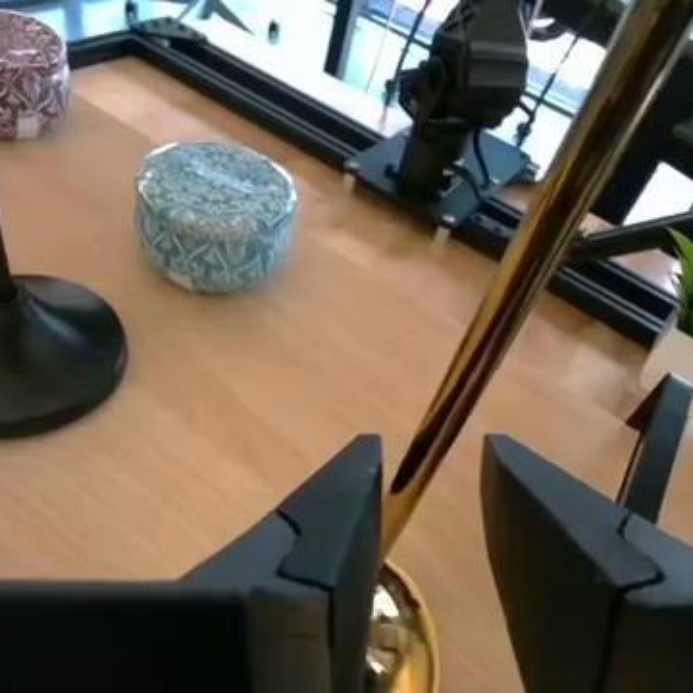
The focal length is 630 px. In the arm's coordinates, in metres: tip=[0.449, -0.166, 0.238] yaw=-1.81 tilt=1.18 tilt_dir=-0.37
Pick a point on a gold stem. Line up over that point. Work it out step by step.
Gold stem: at (649, 37)
Spot straight below the gripper: (429, 461)
Gap right in the picture ≈ -0.008 m (measured parallel to the ground, though from here the point appears right of the landing spot)
Gap up in the picture ≈ -0.009 m (measured parallel to the ground, though from here the point appears above the landing spot)
Picture right, in the arm's axes = (cos(yaw), sin(yaw)) = (cos(-1.81), sin(-1.81)) = (-0.237, -0.972)
Picture up, in the arm's axes = (-sin(yaw), cos(yaw)) = (0.972, -0.237)
Move = gap right · picture right + gap up · picture up = -0.008 · (-0.237, -0.972) + (-0.009) · (0.972, -0.237) = (-0.007, 0.010) m
Goal = tip + move = (0.449, -0.166) + (-0.007, 0.010) = (0.442, -0.156) m
Distance to move = √((-0.007)² + 0.010²) = 0.012 m
Lined up to begin with (within 0.02 m)? 0.012 < 0.02, so yes
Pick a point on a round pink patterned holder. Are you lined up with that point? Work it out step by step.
Round pink patterned holder: at (16, 68)
Spot straight below the gripper: (429, 461)
Gap right in the picture ≈ -0.154 m
Gap up in the picture ≈ 0.210 m
Picture right, in the arm's axes = (cos(yaw), sin(yaw)) = (cos(-1.81), sin(-1.81)) = (-0.237, -0.972)
Picture up, in the arm's axes = (-sin(yaw), cos(yaw)) = (0.972, -0.237)
Move = gap right · picture right + gap up · picture up = -0.154 · (-0.237, -0.972) + 0.210 · (0.972, -0.237) = (0.241, 0.100) m
Goal = tip + move = (0.449, -0.166) + (0.241, 0.100) = (0.690, -0.066) m
Distance to move = √(0.241² + 0.100²) = 0.261 m
Lined up (within 0.02 m)? 0.261 ≥ 0.02, so no
